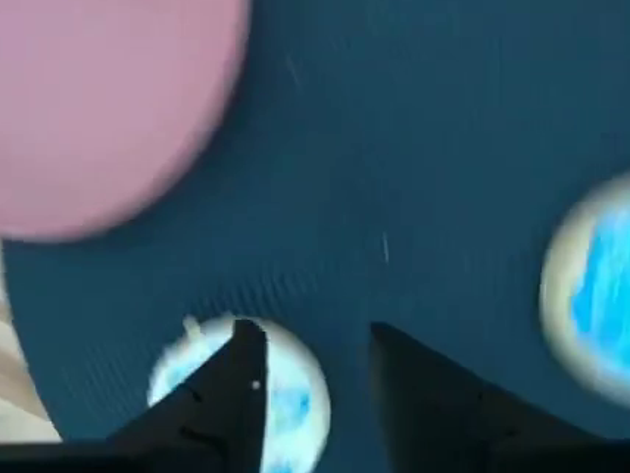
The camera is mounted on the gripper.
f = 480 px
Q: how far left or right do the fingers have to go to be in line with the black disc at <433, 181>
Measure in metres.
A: 0.060m to the right.
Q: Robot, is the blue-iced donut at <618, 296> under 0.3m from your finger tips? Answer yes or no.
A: Yes.
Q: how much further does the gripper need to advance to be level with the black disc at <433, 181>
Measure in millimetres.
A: ~110mm.
